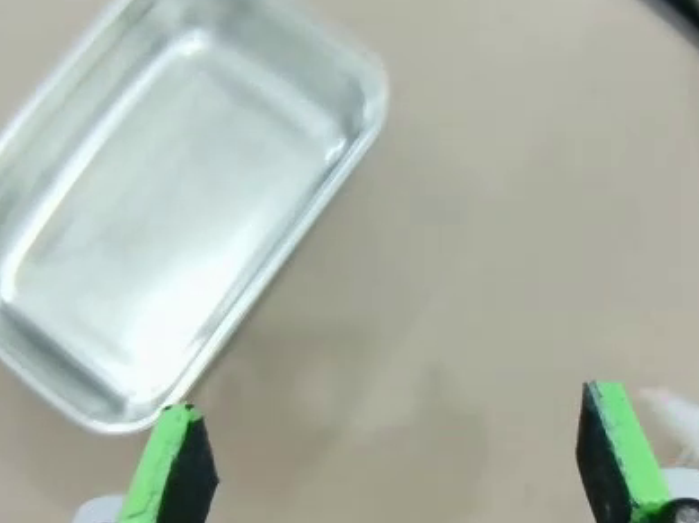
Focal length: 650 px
[INFO] depth of the point at (475, 443) (mm): 311
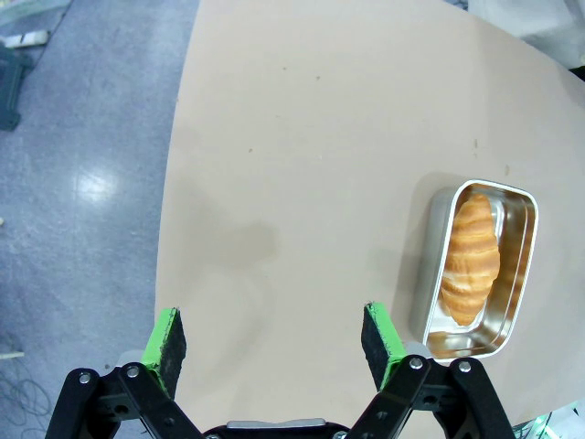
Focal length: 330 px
[INFO] depth of the point at (242, 35) (mm): 282
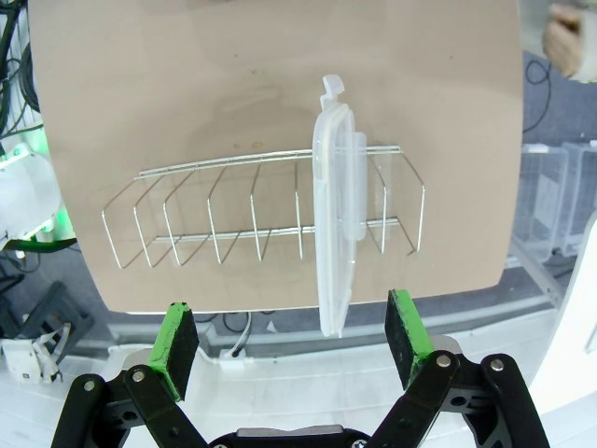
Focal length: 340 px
[INFO] depth of the point at (74, 238) (mm): 575
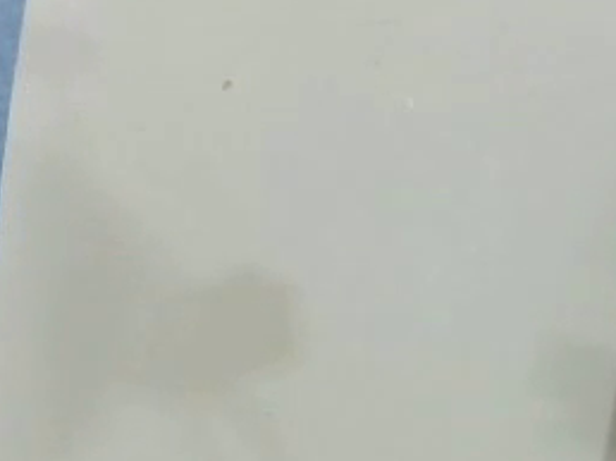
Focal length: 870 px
[INFO] depth of the point at (593, 201) (mm): 320
